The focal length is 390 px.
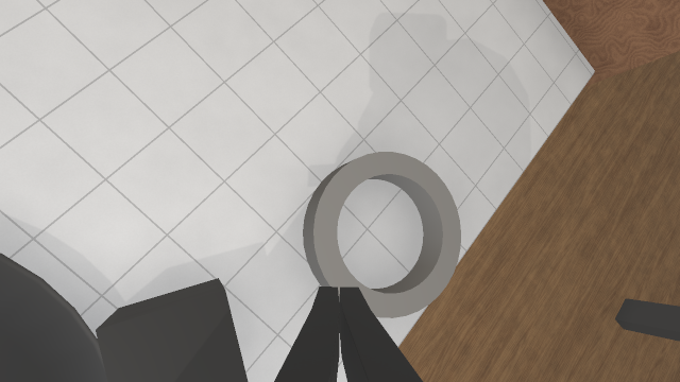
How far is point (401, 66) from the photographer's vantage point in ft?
0.956

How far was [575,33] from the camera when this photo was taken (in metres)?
0.356

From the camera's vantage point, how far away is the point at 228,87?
244mm

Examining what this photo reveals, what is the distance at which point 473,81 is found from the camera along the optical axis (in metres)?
0.315

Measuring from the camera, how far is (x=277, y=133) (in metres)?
0.252

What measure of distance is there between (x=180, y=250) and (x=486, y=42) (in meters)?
0.286

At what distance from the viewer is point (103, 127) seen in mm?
217

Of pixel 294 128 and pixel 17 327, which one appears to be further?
pixel 294 128

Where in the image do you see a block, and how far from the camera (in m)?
(173, 339), 0.170 m

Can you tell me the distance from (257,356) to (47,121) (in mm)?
176

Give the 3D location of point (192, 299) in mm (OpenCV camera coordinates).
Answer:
(-67, 49, 174)

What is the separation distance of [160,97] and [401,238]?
181mm

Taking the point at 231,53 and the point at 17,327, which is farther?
the point at 231,53

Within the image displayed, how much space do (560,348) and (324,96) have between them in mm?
1543

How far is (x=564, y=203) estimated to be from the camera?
1.496 m

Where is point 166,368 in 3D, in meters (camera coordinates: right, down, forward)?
(-0.075, 0.077, 0.168)

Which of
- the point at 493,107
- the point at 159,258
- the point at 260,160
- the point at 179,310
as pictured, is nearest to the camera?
the point at 179,310

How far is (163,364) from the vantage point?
0.550 feet
